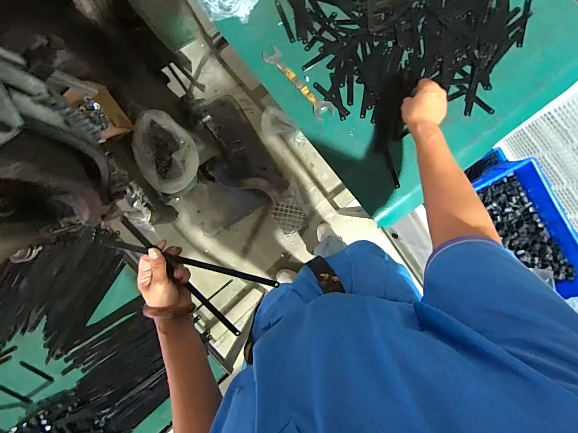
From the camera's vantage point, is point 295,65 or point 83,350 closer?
point 295,65

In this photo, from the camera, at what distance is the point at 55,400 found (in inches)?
30.86

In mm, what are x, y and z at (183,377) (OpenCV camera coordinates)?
(-163, 249, 451)

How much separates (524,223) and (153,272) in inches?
50.19

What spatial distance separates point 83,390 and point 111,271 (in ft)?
1.112

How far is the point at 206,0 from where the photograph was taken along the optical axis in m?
0.579

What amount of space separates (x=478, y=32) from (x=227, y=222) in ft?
3.947

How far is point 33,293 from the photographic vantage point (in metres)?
0.811

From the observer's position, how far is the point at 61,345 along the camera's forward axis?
32.10 inches

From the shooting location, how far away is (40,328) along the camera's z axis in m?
0.807

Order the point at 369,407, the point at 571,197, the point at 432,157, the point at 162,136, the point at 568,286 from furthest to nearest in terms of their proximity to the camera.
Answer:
the point at 571,197 → the point at 568,286 → the point at 162,136 → the point at 432,157 → the point at 369,407

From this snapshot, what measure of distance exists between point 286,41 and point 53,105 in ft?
1.885

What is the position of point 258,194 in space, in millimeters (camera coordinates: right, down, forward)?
(-152, -107, 1451)

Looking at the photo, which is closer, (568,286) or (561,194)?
(568,286)

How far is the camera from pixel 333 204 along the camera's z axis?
1485mm

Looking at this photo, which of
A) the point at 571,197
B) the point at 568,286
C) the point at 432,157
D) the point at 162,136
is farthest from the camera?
the point at 571,197

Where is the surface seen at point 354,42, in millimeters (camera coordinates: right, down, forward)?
(144, -379, 638)

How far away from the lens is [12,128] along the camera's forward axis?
139mm

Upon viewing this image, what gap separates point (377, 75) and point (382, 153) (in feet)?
0.553

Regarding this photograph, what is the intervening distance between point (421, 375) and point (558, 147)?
135.9 centimetres

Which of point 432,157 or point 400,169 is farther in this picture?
point 400,169

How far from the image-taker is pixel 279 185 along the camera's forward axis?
4.923 ft

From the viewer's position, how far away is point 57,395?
787mm
